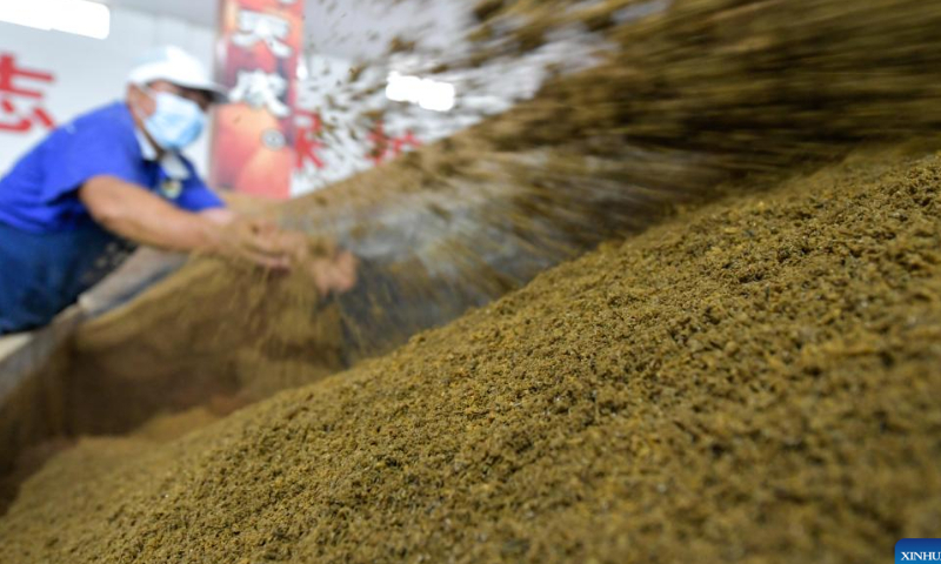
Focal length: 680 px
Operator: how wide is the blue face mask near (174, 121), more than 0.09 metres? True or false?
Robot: True
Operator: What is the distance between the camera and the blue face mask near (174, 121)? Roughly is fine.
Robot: 1.8 metres
